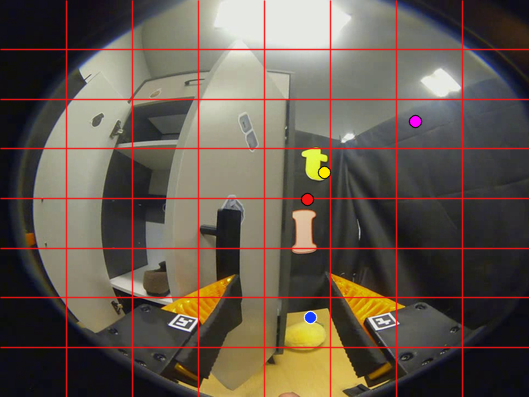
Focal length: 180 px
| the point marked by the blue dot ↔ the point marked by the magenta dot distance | 139.5 cm |
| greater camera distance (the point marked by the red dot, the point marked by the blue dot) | The point marked by the red dot |
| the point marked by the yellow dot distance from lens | 120.9 cm |
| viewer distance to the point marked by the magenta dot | 62.9 cm |
